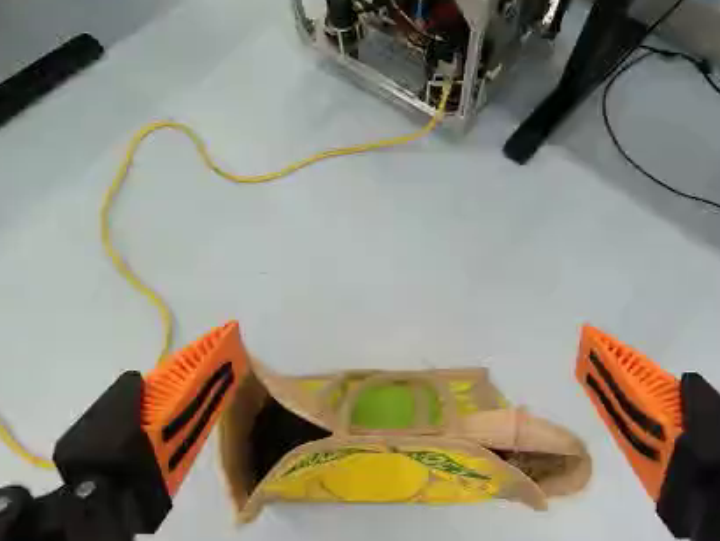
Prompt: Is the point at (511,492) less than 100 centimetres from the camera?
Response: Yes.

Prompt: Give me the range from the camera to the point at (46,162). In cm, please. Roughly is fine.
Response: 109

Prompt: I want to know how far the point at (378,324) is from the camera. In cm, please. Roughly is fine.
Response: 87

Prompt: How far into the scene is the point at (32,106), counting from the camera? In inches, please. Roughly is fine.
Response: 46

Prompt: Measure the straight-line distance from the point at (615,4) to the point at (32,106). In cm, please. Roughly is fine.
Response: 139

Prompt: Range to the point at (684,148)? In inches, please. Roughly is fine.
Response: 36

